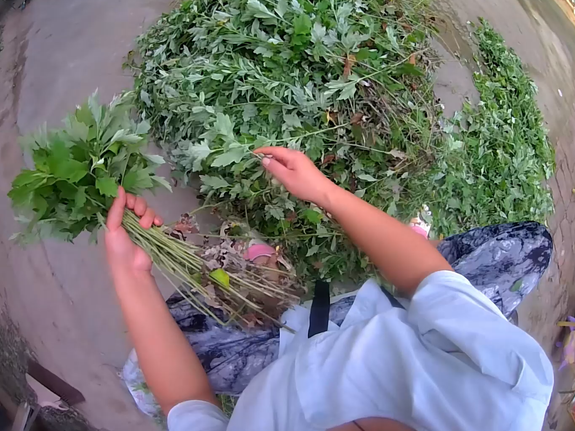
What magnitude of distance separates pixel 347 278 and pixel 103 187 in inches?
27.41

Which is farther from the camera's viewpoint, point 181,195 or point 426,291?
point 181,195

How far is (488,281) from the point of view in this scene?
35.2 centimetres

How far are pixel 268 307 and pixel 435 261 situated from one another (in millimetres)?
268

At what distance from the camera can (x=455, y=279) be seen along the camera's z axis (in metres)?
0.273

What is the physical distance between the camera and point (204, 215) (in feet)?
2.536

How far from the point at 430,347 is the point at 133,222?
364mm

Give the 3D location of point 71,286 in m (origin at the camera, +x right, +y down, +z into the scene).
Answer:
(-0.852, 0.298, 0.726)

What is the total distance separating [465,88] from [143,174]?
1129mm

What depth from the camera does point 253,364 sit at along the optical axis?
0.384 metres

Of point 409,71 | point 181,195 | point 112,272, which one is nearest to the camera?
point 112,272

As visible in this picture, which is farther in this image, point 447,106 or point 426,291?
point 447,106

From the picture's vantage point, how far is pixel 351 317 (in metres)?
0.369

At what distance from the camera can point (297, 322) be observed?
1.443 ft

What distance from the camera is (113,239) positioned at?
0.827 ft

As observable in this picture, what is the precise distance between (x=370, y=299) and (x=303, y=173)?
0.218m

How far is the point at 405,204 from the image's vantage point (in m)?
0.672

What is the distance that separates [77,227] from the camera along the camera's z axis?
0.236 metres

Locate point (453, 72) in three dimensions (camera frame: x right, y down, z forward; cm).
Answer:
(66.8, -55.7, 75.3)

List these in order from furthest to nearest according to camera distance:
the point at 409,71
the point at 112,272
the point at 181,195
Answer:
the point at 181,195 > the point at 409,71 > the point at 112,272

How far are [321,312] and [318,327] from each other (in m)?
0.038

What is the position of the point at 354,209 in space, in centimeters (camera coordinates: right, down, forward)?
(9.5, -0.8, 35.8)

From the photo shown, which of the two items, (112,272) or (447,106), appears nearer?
(112,272)
